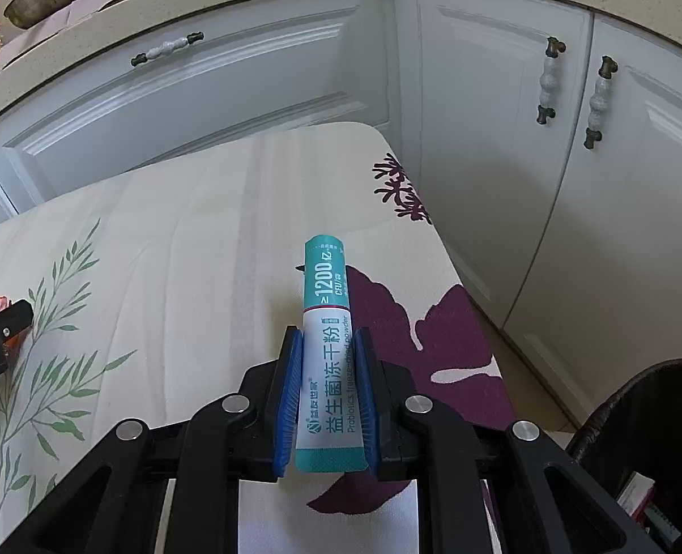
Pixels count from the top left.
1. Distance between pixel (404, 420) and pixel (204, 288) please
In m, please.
Best guess: 0.137 metres.
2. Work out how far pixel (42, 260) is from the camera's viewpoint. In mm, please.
216 millimetres or so.
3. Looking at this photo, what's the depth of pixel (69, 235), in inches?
Close to 9.1 inches.
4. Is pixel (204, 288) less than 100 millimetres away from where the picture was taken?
No.
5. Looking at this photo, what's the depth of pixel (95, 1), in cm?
It's 32.5 centimetres away.
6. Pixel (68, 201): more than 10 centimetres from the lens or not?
Yes.
